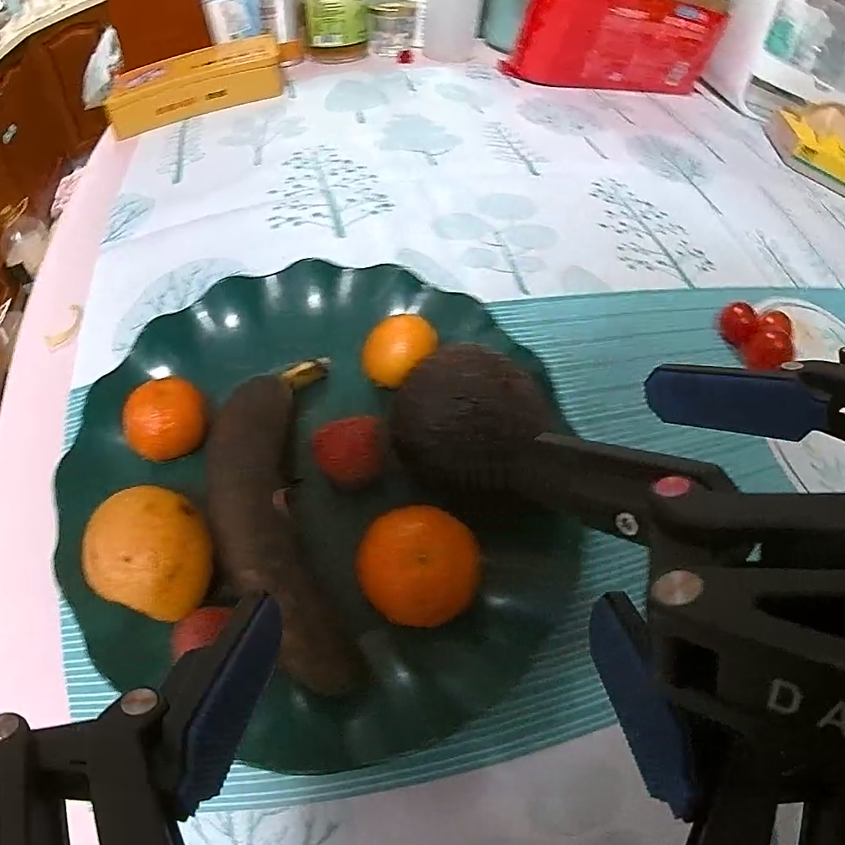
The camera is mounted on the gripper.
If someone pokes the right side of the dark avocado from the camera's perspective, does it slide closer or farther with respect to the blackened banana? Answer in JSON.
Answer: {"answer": "closer"}
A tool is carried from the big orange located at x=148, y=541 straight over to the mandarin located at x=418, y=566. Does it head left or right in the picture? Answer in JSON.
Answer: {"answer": "right"}
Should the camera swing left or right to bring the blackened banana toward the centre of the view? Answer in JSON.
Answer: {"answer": "left"}
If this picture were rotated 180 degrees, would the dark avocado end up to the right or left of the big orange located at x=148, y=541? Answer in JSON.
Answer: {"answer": "left"}
